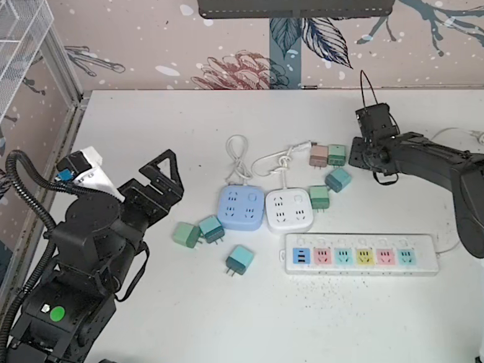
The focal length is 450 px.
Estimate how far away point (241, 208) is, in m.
0.97
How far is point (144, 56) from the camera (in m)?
1.19
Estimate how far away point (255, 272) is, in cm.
91.1
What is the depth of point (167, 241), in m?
0.96
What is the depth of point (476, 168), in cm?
60.8
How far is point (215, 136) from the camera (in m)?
1.14
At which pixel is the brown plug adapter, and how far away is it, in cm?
(319, 154), 107.7 cm
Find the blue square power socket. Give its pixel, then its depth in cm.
(241, 207), 97.0 cm
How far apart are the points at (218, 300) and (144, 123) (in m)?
0.50
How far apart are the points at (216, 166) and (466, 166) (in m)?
0.61
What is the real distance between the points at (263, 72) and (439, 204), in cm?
56.2
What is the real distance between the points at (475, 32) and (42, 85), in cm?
110.2
